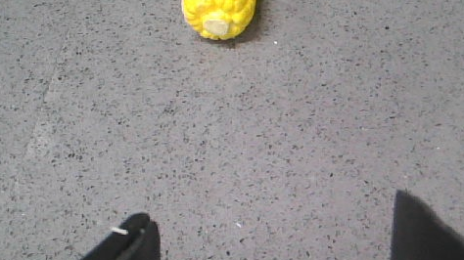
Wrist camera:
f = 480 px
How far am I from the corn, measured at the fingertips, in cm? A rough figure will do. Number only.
23

